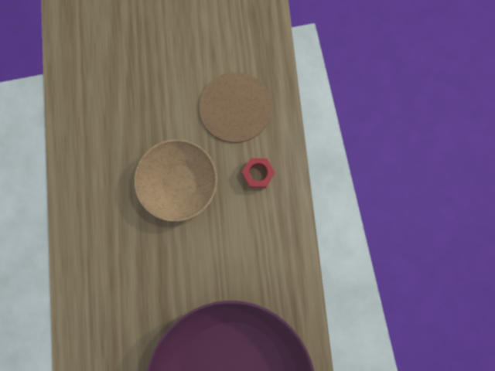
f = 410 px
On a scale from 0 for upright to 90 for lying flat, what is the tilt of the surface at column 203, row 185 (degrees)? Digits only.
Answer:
54
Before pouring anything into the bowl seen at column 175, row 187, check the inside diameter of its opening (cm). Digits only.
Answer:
8.7
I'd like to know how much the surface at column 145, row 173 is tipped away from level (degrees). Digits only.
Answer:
48
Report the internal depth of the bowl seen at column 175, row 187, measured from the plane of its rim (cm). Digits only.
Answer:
2.4
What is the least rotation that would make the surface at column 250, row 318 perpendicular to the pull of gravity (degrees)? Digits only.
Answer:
34
